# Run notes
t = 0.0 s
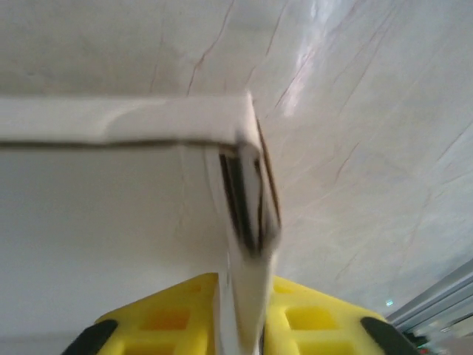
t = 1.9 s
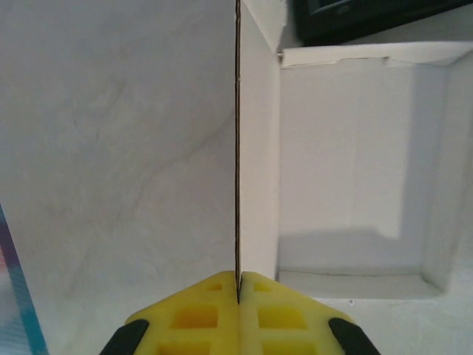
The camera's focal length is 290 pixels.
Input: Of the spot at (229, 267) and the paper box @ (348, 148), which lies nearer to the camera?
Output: The paper box @ (348, 148).
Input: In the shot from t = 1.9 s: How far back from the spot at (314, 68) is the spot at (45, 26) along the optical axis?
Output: Roughly 4.9 in.
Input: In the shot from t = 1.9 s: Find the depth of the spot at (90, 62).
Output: Roughly 14.6 in.
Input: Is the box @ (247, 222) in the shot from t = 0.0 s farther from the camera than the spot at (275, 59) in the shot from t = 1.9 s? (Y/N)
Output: N.
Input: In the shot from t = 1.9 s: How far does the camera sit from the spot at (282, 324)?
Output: Roughly 2.9 in.
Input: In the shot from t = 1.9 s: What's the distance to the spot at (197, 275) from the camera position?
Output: Roughly 14.0 in.
